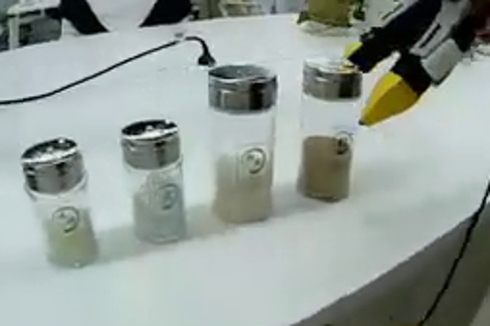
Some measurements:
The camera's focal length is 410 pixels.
<question>How wide is the short bottle near <60, 201>, for grasping purposes, in cm? Roughly is fine.</question>
<answer>4 centimeters</answer>
<question>What's the distance from my viewpoint to the white table near <197, 282>, in cm? Roughly is fine.</question>
<answer>28 centimeters</answer>
<question>How far into the scene is the taller bottle near <242, 143>, counting from the camera, in cm? Roughly is fine.</question>
<answer>31 centimeters</answer>
<question>Which one is closer to the lens, the brown-filled bottle near <328, 130> or the short bottle near <60, 201>, in this image?</question>
<answer>the short bottle</answer>
